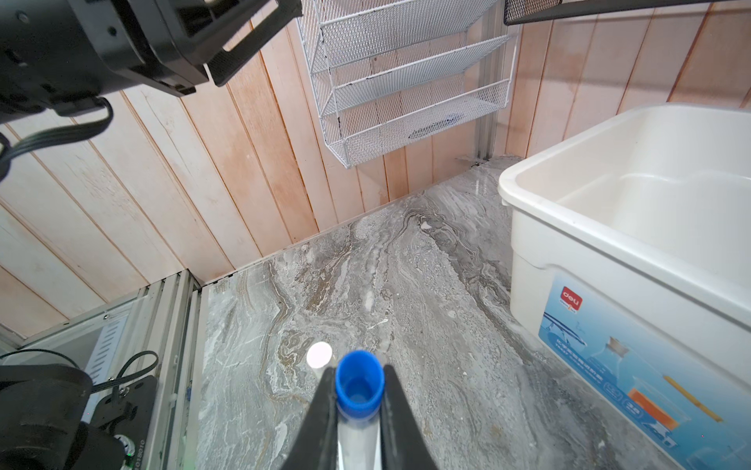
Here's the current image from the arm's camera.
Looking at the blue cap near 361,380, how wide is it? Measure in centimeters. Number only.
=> 1.4
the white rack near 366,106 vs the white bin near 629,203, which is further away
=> white rack
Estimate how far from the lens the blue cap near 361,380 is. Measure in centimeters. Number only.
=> 8.0
